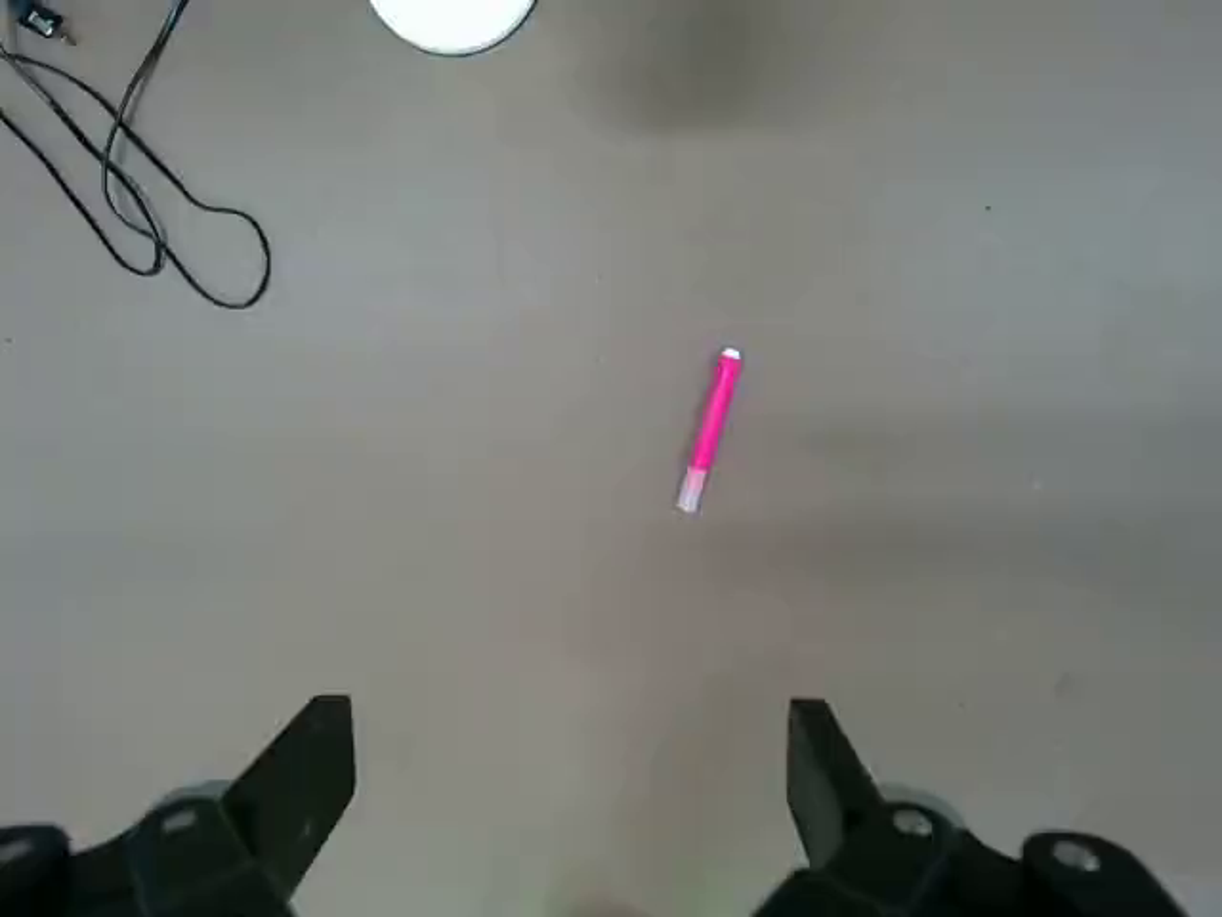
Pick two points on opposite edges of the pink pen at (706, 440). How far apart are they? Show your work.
Actual size ≈ 13.3 cm
Edges: (686, 510), (734, 348)
Apparent size = sqrt((734 - 686)^2 + (510 - 348)^2) = 169 px
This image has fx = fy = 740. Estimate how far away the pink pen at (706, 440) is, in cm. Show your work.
Distance = focal length * actual size / apparent size = 740 * 13.3 / 169 = 58.2 cm
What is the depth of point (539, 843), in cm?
66.5
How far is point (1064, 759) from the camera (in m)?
0.634
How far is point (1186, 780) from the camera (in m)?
0.634
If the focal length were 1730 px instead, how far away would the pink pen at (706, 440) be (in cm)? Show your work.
Distance = focal length * actual size / apparent size = 1730 * 13.3 / 169 = 136.1 cm
